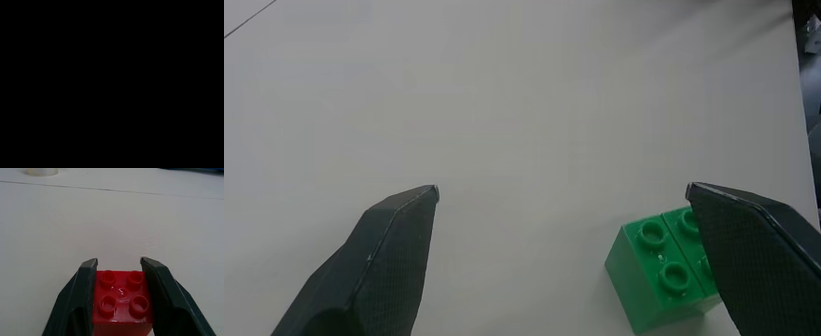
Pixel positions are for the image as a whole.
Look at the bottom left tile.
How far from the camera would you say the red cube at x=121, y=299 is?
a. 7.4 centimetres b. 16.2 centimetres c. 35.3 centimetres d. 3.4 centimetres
a.
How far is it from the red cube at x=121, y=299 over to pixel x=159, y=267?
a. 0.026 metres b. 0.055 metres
a.
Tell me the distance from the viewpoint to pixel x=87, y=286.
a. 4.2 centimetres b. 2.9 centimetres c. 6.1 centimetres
c.
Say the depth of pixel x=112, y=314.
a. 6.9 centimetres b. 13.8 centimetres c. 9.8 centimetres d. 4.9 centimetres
a.
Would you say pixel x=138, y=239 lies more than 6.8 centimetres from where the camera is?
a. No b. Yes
b.
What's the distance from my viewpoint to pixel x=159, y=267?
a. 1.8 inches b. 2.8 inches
b.
